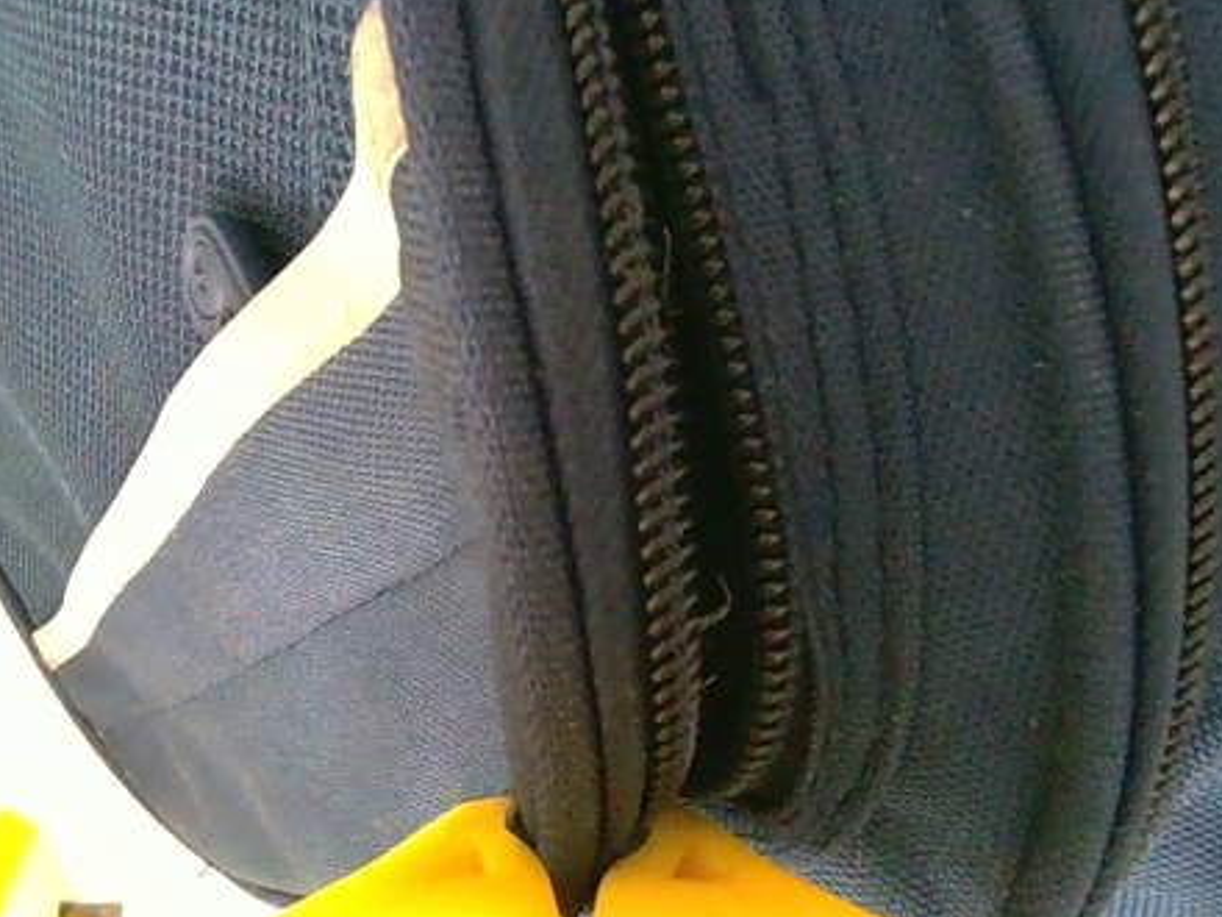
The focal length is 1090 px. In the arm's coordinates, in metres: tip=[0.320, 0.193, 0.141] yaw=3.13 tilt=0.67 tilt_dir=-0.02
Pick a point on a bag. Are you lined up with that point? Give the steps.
Bag: pixel (854, 401)
Where the gripper would land if lowered straight down: (678, 776)
Gap right in the picture ~ 0.008 m
Gap up in the picture ~ 0.037 m
Picture right, in the arm's axes = (cos(yaw), sin(yaw)) = (cos(3.13), sin(3.13)) = (-1.000, 0.012)
Picture up, in the arm's axes = (-sin(yaw), cos(yaw)) = (-0.012, -1.000)
Move = gap right * picture right + gap up * picture up = 0.008 * (-1.000, 0.012) + 0.037 * (-0.012, -1.000) = (-0.008, -0.037) m
New position = tip + move = (0.320, 0.193) + (-0.008, -0.037) = (0.312, 0.156) m
Distance to move = sqrt((-0.008)**2 + (-0.037)**2) = 0.038 m
Lined up (within 0.02 m)? 0.038 >= 0.02, so no
